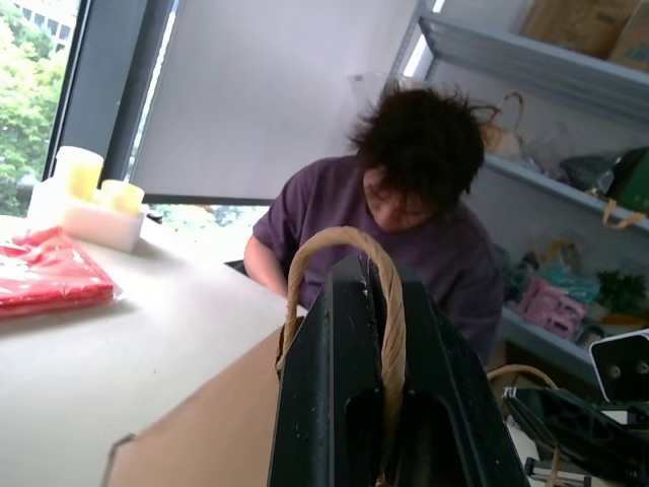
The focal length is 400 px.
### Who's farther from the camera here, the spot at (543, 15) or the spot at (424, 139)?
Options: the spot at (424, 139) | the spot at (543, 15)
the spot at (543, 15)

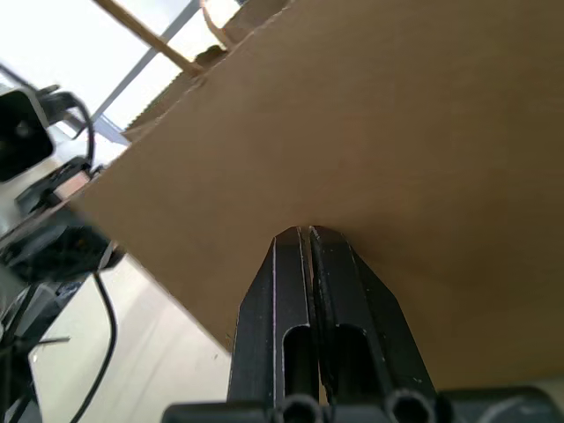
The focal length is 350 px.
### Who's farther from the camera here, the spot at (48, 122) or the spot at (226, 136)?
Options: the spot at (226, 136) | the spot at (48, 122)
the spot at (48, 122)

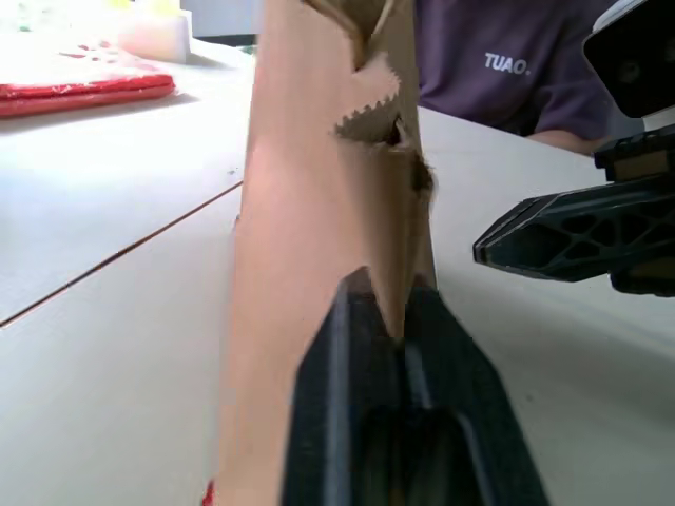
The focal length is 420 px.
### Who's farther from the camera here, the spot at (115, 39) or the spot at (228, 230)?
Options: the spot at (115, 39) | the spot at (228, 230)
the spot at (115, 39)

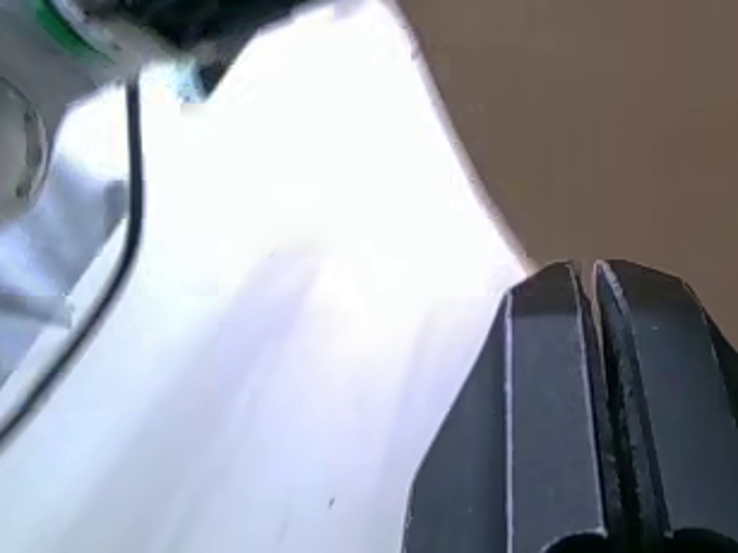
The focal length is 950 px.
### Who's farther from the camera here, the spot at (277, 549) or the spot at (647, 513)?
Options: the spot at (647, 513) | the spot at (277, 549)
the spot at (277, 549)

